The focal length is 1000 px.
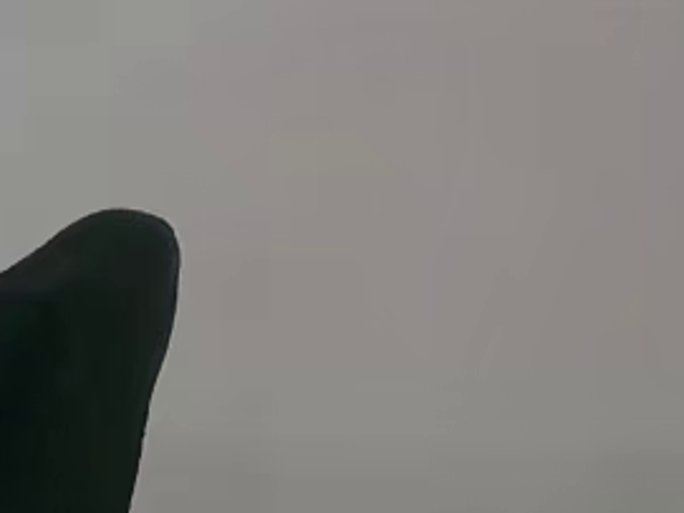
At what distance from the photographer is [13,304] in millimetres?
75

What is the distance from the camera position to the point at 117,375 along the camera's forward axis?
0.275 ft

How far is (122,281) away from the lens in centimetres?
8.7

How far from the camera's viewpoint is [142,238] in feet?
0.312

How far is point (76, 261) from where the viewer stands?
0.276 ft

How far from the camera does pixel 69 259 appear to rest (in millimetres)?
84
